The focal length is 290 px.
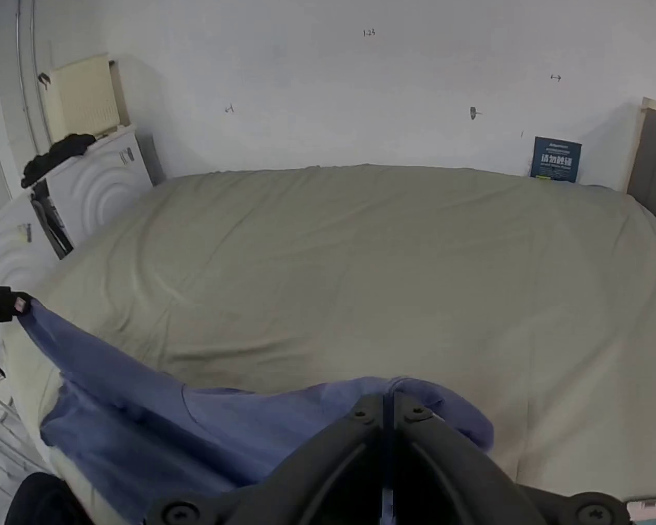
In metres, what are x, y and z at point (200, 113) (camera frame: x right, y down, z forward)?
(-0.625, -0.690, 1.213)

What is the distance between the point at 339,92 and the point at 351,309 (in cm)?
84.5

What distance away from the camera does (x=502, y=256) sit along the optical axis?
466 millimetres

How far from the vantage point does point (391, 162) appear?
102.9 centimetres

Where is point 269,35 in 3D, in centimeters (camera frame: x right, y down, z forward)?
(-26.4, -84.7, 89.7)

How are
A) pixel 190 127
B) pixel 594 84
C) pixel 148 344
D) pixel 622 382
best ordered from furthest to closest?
pixel 190 127 → pixel 594 84 → pixel 148 344 → pixel 622 382

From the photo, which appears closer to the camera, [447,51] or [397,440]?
[397,440]

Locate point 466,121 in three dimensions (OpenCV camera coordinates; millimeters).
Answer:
(442, -483, 834)

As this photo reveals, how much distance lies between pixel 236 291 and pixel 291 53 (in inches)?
35.56

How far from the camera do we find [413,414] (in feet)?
0.277

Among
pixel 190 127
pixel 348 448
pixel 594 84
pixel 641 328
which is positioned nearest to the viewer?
pixel 348 448

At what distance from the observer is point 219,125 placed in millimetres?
1218

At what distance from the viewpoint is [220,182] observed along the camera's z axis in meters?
1.107

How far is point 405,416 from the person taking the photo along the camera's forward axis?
0.275 feet

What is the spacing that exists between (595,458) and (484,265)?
354 millimetres

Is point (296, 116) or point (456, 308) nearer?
point (456, 308)

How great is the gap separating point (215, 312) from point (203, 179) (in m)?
0.899

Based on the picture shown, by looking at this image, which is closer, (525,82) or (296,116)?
(525,82)

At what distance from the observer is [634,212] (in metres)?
0.465

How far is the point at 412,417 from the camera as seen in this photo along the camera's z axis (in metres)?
0.083

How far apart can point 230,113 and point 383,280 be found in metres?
1.097

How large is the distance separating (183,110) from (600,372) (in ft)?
5.636

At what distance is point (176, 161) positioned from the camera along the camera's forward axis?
144.9cm
